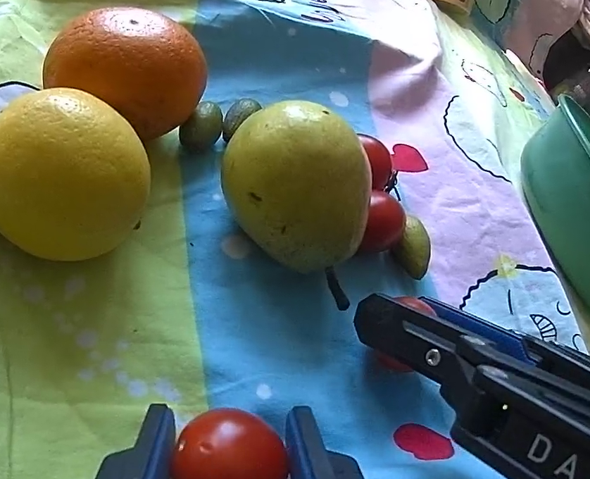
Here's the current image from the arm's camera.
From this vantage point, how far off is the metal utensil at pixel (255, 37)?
I'd need a view that shows the metal utensil, and this one doesn't.
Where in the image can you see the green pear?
(294, 184)
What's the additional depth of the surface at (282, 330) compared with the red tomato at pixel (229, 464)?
Around 5.9 cm
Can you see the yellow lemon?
Yes
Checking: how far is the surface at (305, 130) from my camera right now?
Around 13.8 cm
